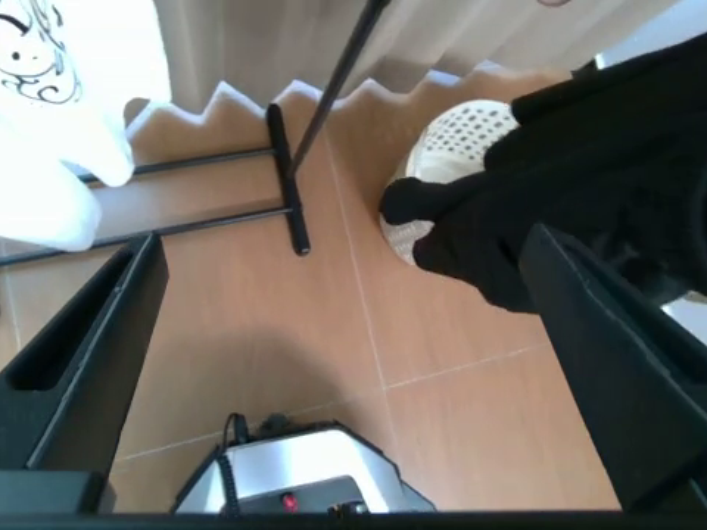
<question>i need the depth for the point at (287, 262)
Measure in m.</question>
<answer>About 1.23 m from the camera.</answer>
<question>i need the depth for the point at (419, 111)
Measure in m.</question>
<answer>About 1.40 m from the camera.</answer>
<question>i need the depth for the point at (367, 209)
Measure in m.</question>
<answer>About 1.32 m from the camera.</answer>
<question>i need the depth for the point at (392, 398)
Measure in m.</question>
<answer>About 1.26 m from the camera.</answer>
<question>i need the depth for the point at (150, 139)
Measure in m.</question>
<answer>About 1.18 m from the camera.</answer>
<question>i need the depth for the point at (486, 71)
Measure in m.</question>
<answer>About 1.48 m from the camera.</answer>
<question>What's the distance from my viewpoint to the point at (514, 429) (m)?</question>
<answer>Depth: 1.34 m.</answer>
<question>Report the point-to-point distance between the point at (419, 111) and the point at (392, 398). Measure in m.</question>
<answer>My estimate is 0.80 m.</answer>
